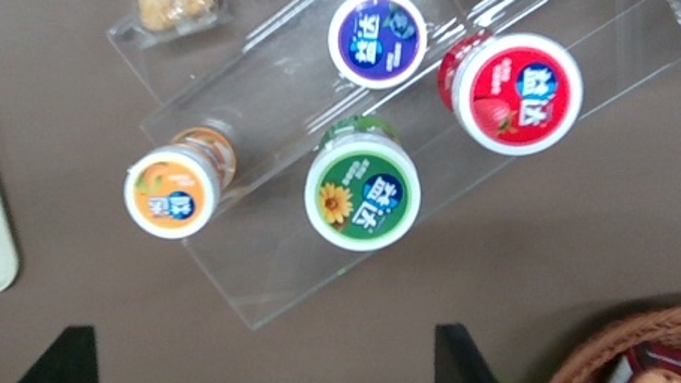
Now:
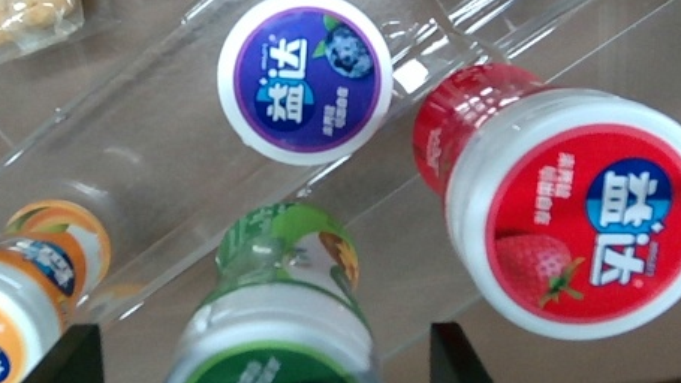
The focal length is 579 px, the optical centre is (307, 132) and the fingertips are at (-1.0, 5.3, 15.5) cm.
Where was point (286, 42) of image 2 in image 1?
[368, 17]
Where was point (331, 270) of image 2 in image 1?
[389, 139]
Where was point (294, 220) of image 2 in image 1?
[366, 121]
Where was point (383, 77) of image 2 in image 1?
[421, 38]
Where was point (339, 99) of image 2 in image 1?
[396, 50]
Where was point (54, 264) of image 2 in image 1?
[213, 157]
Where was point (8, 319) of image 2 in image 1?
[197, 177]
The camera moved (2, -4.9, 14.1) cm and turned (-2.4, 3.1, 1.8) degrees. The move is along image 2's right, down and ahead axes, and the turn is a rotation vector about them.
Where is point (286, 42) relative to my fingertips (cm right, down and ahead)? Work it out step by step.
In image 1: (368, 17)
Lens distortion: small
With the camera's turn undone = (368, 17) rotated by (2.4, -3.1, -1.8) degrees = (333, -9)
Parallax in y = -9 − 42 = -51 px
Pixels from centre = -9 − 132 = -141 px
Depth = (focal length × move down − pixels from centre × move ahead) / parallax = (579 × (-4.9) − (-141) × 14.1) / (-51) = (-2837.1 − (-1988.1)) / (-51) = -849 / (-51) = 16.6 cm
Right of the camera = (x − centre x) × depth / focal length = (286 − 307) × 16.6 / 579 = -0.6 cm
Down from the camera = (y − centre y) × depth / focal length = (42 − 132) × 16.6 / 579 = -2.6 cm
From the fingertips = (right, down, depth) − fingertips = (-0.6, -2.6, 16.6) − (-1.0, 5.3, 15.5) = (0.4, -7.9, 1.1) cm
If I closed now, would that point be between the fingertips? no
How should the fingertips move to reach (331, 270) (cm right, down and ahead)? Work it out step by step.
In image 1: (389, 139)
Lens distortion: small
With the camera's turn undone = (389, 139) rotated by (2.4, -3.1, -1.8) degrees = (357, 113)
Parallax in y = 113 − 270 = -157 px
Pixels from centre = 113 − 132 = -19 px
Depth = (focal length × move down − pixels from centre × move ahead) / parallax = (579 × (-4.9) − (-19) × 14.1) / (-157) = (-2837.1 − (-267.9)) / (-157) = -2569.2 / (-157) = 16.4 cm
Right of the camera = (x − centre x) × depth / focal length = (331 − 307) × 16.4 / 579 = 0.7 cm
Down from the camera = (y − centre y) × depth / focal length = (270 − 132) × 16.4 / 579 = 3.9 cm
From the fingertips = (right, down, depth) − fingertips = (0.7, 3.9, 16.4) − (-1.0, 5.3, 15.5) = (1.7, -1.4, 0.9) cm
If I closed now, would that point be between the fingertips? maybe
